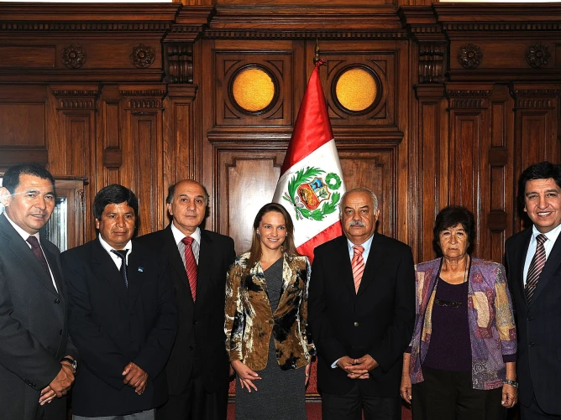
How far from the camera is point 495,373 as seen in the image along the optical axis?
288 centimetres

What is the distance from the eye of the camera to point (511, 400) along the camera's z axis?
291 cm

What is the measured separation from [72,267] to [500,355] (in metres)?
2.27

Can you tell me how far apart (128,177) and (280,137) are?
125 centimetres

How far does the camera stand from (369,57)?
4.52 m

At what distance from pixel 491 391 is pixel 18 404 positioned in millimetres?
2337

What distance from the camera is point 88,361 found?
9.25ft

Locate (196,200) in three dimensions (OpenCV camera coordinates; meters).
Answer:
(-0.49, -0.05, 3.30)

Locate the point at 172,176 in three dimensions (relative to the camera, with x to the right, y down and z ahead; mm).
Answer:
(-851, -265, 4459)

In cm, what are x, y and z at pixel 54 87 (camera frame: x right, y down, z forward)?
(-177, -96, 446)

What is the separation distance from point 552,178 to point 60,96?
360cm

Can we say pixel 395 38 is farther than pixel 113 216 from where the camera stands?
Yes

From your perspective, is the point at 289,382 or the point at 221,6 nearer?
the point at 289,382

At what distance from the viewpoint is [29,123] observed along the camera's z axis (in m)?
4.52

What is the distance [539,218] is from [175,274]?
1957 millimetres

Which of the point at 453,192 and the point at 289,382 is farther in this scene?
the point at 453,192

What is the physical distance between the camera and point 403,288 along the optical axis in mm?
3043

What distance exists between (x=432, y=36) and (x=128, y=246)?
113 inches

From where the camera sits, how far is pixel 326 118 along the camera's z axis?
4.26m

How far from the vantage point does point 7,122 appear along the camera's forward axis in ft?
14.8

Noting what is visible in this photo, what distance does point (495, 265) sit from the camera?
301 cm
